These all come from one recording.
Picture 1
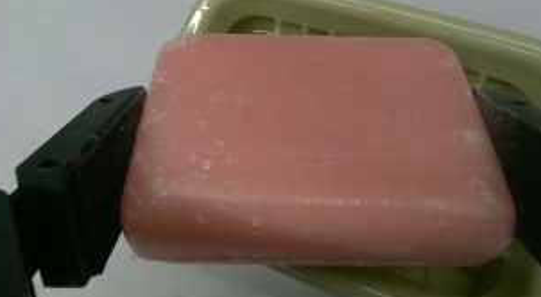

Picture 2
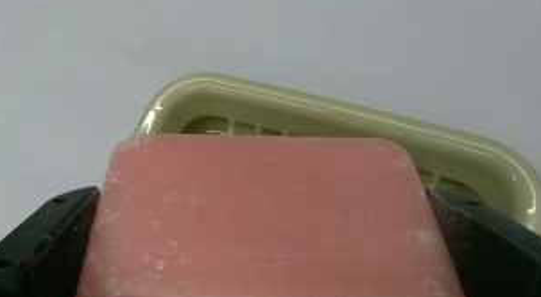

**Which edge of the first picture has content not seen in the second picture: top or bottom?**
Bottom

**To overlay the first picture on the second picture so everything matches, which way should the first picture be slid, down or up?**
Down

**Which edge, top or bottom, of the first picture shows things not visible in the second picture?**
Bottom

